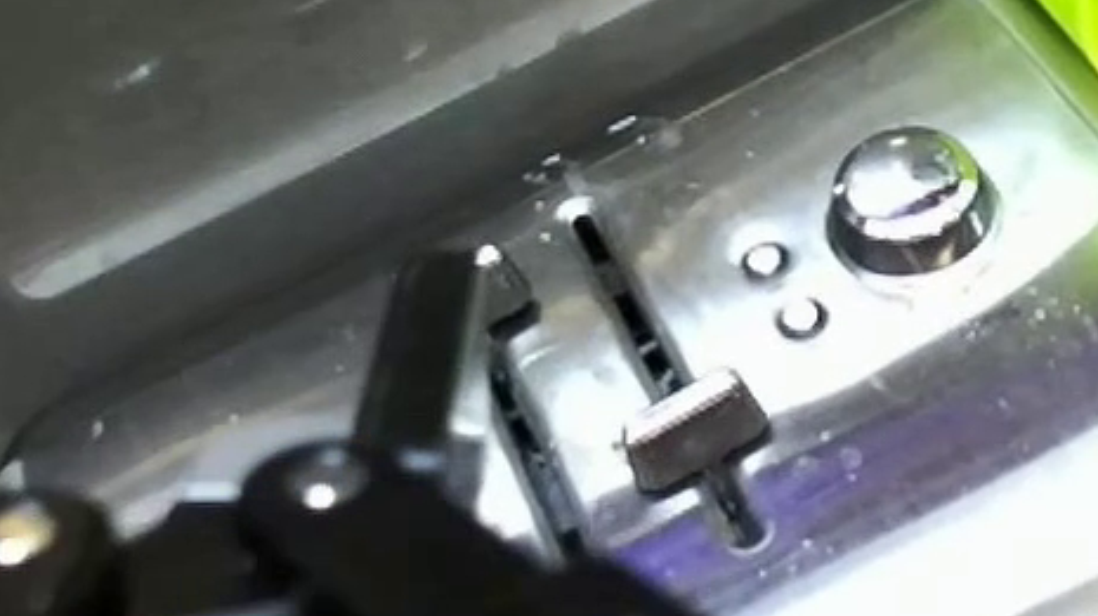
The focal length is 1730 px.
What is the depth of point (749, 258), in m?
0.395
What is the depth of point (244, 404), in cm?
41.1
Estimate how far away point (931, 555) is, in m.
0.345
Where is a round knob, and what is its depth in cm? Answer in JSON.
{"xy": [910, 201], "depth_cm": 38.0}
